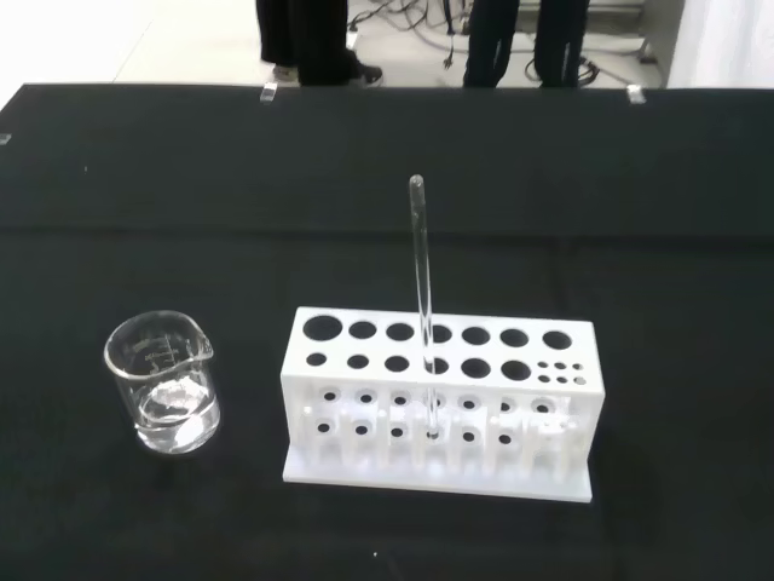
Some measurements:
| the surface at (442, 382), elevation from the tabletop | 8.9 cm. |
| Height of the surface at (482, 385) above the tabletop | 8.9 cm. |
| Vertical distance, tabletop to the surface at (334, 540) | 0.0 cm. |
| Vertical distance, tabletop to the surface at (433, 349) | 8.8 cm. |
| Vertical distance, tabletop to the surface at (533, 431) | 5.3 cm. |
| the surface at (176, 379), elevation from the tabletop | 7.9 cm. |
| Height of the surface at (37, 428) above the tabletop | 0.0 cm. |
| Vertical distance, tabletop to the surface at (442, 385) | 8.6 cm. |
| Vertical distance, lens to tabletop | 48.4 cm. |
